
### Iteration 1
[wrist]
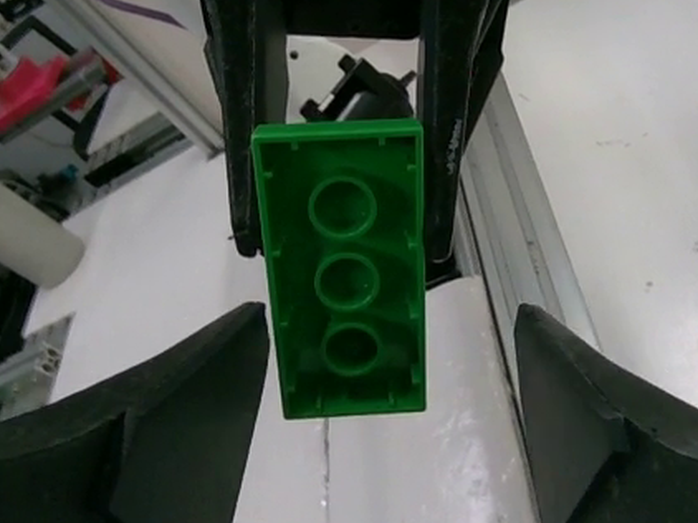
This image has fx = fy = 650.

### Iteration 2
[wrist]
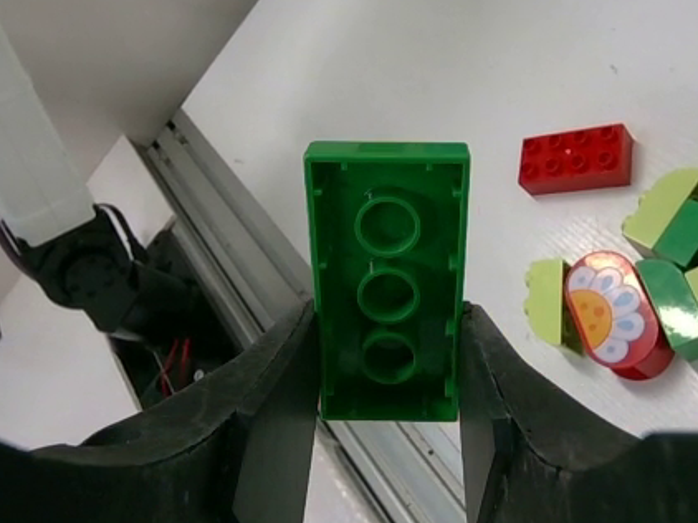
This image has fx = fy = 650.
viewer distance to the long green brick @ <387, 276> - 13.8 centimetres.
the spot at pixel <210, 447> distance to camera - 7.3 centimetres.
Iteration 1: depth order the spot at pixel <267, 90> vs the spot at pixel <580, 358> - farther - The spot at pixel <267, 90>.
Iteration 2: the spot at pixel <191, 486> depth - 6.6 centimetres.
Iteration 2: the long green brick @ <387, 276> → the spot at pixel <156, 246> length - 54.1 centimetres.
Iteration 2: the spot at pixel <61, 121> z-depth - 73.5 centimetres.
